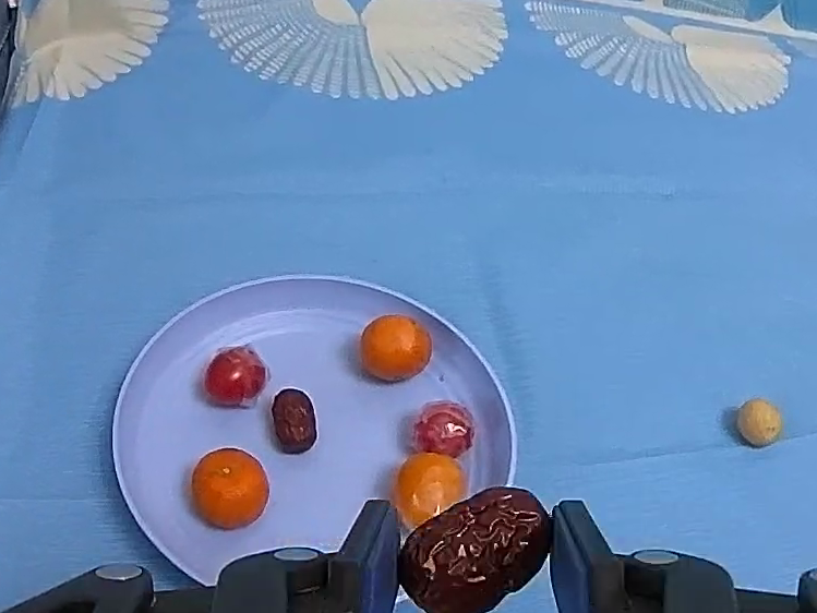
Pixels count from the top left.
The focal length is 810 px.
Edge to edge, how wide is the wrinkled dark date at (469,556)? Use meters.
0.019 m.

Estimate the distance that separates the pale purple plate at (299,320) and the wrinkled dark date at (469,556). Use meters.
0.325 m.

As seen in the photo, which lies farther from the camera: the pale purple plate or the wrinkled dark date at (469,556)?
The pale purple plate.

